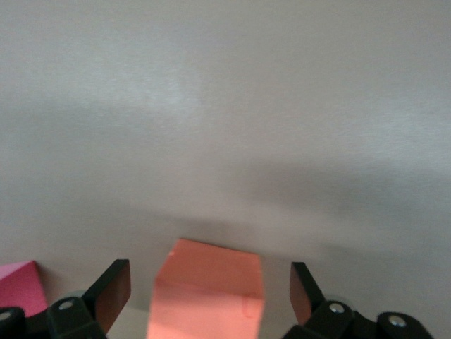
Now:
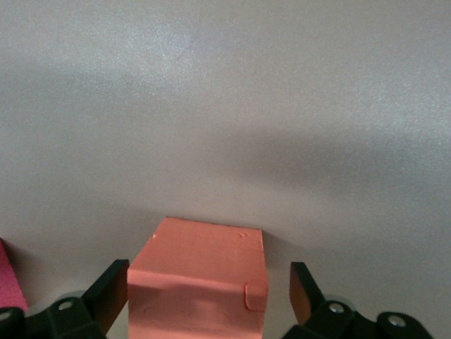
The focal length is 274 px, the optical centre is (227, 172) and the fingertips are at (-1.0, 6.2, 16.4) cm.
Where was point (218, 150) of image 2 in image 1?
[228, 178]
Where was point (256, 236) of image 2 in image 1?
[256, 259]
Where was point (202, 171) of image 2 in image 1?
[213, 197]
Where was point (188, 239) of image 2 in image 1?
[199, 258]
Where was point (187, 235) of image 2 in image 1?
[198, 254]
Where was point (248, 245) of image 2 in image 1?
[249, 265]
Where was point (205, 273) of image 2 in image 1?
[212, 284]
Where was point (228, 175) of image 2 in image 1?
[236, 200]
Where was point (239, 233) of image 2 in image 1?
[241, 256]
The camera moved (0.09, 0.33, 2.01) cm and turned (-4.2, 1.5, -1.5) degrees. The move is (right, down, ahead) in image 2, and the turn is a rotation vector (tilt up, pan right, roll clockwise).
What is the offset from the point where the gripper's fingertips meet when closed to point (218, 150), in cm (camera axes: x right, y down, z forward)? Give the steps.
Match in image 1: (228, 178)
Lens distortion: small
Corrected for the turn = (228, 178) rotated by (4.2, -1.5, 1.5) degrees = (221, 158)
Parallax in y = 158 − 150 = 8 px, too small to triangulate
Depth ≈ 16.2 cm
Right of the camera = (x − centre x) × depth / focal length = (218 − 227) × 16.2 / 274 = -0.5 cm
Down from the camera = (y − centre y) × depth / focal length = (150 − 172) × 16.2 / 274 = -1.3 cm
Offset = (right, down, depth) − fingertips = (-0.5, -1.3, 16.2) − (-1.0, 6.2, 16.4) = (0.5, -7.5, -0.2) cm
Would closing now pinch that exact spot? no
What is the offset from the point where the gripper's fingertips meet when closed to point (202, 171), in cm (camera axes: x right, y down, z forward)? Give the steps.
Match in image 1: (213, 197)
Lens distortion: small
Corrected for the turn = (213, 197) rotated by (4.2, -1.5, 1.5) degrees = (205, 176)
Parallax in y = 176 − 171 = 5 px, too small to triangulate
Depth ≈ 16.6 cm
Right of the camera = (x − centre x) × depth / focal length = (202 − 227) × 16.6 / 274 = -1.5 cm
Down from the camera = (y − centre y) × depth / focal length = (171 − 172) × 16.6 / 274 = -0.1 cm
Offset = (right, down, depth) − fingertips = (-1.5, -0.1, 16.6) − (-1.0, 6.2, 16.4) = (-0.5, -6.3, 0.2) cm
Would closing now pinch that exact spot? no
